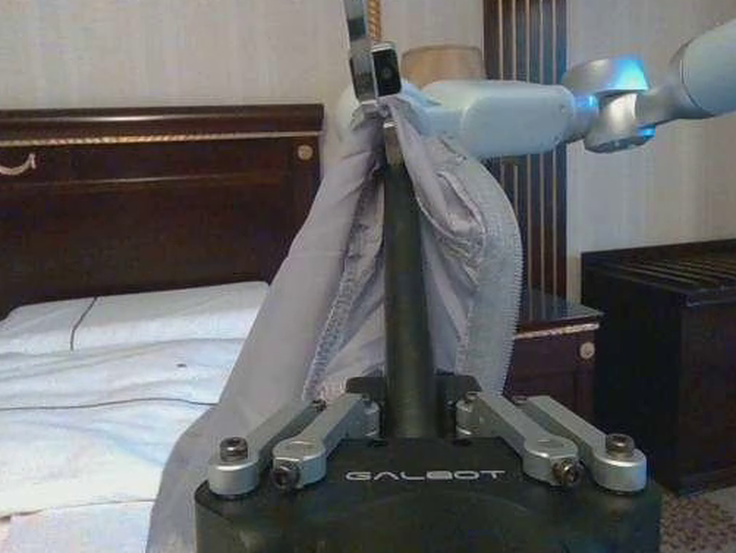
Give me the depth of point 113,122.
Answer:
Around 160.8 centimeters.
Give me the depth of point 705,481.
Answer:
Around 173.5 centimeters.
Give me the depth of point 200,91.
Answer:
Around 170.6 centimeters.
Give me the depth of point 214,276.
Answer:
Around 174.9 centimeters.
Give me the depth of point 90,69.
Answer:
Around 162.8 centimeters.
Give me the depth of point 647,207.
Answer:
Around 213.5 centimeters.
